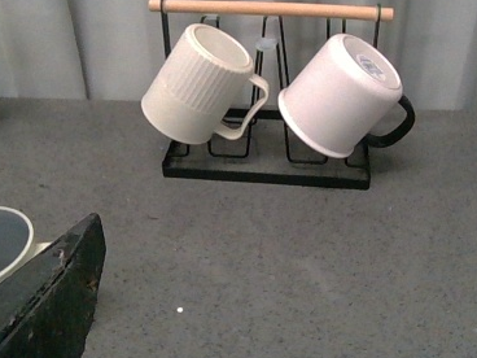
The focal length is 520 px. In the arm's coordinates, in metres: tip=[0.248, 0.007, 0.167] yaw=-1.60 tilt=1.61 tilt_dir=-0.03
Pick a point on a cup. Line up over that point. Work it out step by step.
Cup: at (348, 86)
Where the gripper would land: below the image
Offset right in the image ≈ 0.063 m
Offset up in the image ≈ 0.342 m
Image right, in the arm's axes = (cos(yaw), sin(yaw)) = (cos(-1.60), sin(-1.60)) = (-0.029, -1.000)
Image up, in the arm's axes = (-sin(yaw), cos(yaw)) = (1.000, -0.029)
Move = offset right · image right + offset up · image up = 0.063 · (-0.029, -1.000) + 0.342 · (1.000, -0.029) = (0.340, -0.073) m
Target = tip + move = (0.248, 0.007) + (0.340, -0.073) = (0.588, -0.066) m
Length of the move = √(0.340² + (-0.073)²) = 0.348 m
Lined up to begin with (within 0.02 m)? 0.348 ≥ 0.02, so no
